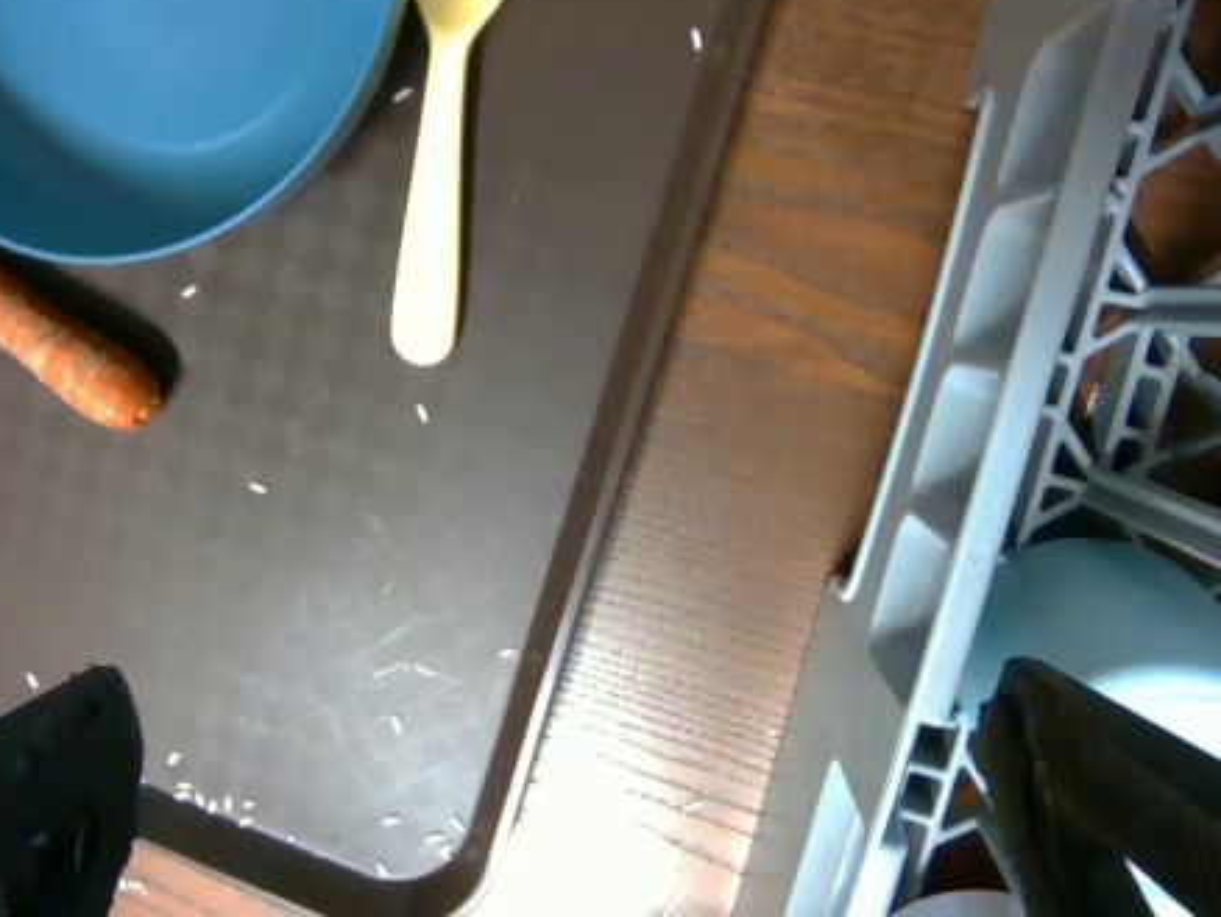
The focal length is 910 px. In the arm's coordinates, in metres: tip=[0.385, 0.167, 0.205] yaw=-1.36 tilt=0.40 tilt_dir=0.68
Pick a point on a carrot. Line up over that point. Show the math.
Carrot: at (85, 369)
Spot straight below the gripper: (664, 472)
Offset right in the image ≈ -0.197 m
Offset up in the image ≈ 0.032 m
Image right, in the arm's axes = (cos(yaw), sin(yaw)) = (cos(-1.36), sin(-1.36)) = (0.209, -0.978)
Image up, in the arm's axes = (-sin(yaw), cos(yaw)) = (0.978, 0.209)
Move = offset right * image right + offset up * image up = -0.197 * (0.209, -0.978) + 0.032 * (0.978, 0.209) = (-0.010, 0.199) m
Goal = tip + move = (0.385, 0.167) + (-0.010, 0.199) = (0.375, 0.366) m
Distance to move = sqrt((-0.010)^2 + 0.199^2) = 0.199 m
Already lined up (within 0.02 m)? 0.199 >= 0.02, so no
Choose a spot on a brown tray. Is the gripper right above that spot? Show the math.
Brown tray: at (313, 553)
Spot straight below the gripper: (664, 472)
Offset right in the image ≈ -0.125 m
Offset up in the image ≈ -0.035 m
Image right, in the arm's axes = (cos(yaw), sin(yaw)) = (cos(-1.36), sin(-1.36)) = (0.209, -0.978)
Image up, in the arm's axes = (-sin(yaw), cos(yaw)) = (0.978, 0.209)
Move = offset right * image right + offset up * image up = -0.125 * (0.209, -0.978) + (-0.035) * (0.978, 0.209) = (-0.060, 0.115) m
Goal = tip + move = (0.385, 0.167) + (-0.060, 0.115) = (0.325, 0.282) m
Distance to move = sqrt((-0.060)^2 + 0.115^2) = 0.130 m
Lined up (within 0.02 m)? 0.130 >= 0.02, so no
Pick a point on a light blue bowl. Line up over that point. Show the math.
Light blue bowl: at (115, 65)
Spot straight below the gripper: (664, 472)
Offset right in the image ≈ -0.197 m
Offset up in the image ≈ 0.140 m
Image right, in the arm's axes = (cos(yaw), sin(yaw)) = (cos(-1.36), sin(-1.36)) = (0.209, -0.978)
Image up, in the arm's axes = (-sin(yaw), cos(yaw)) = (0.978, 0.209)
Move = offset right * image right + offset up * image up = -0.197 * (0.209, -0.978) + 0.140 * (0.978, 0.209) = (0.096, 0.222) m
Goal = tip + move = (0.385, 0.167) + (0.096, 0.222) = (0.481, 0.389) m
Distance to move = sqrt(0.096^2 + 0.222^2) = 0.242 m
Already lined up (within 0.02 m)? 0.242 >= 0.02, so no
